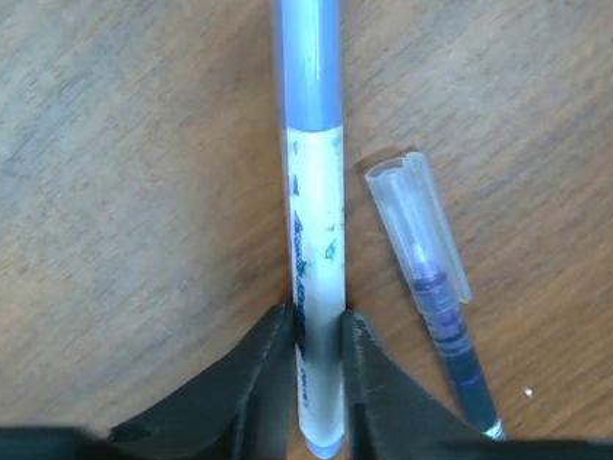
Check which of the spot at (498, 108) and the spot at (342, 434) is farther from the camera.
The spot at (342, 434) lies farther out.

Depth reading at the spot at (21, 24)?
I'd estimate 4.8 inches.

What's the 3D distance the spot at (237, 435) to the spot at (3, 56)?
Straight line: 3.9 inches.

which is nearer, the spot at (207, 346) or the spot at (15, 70)
The spot at (15, 70) is the nearer one.

Depth comparison between the spot at (3, 56) and the spot at (237, 435): which is farther?
The more distant is the spot at (3, 56).

Using depth, how far is the spot at (21, 24) from the spot at (15, 70)?
About 0.4 inches apart.

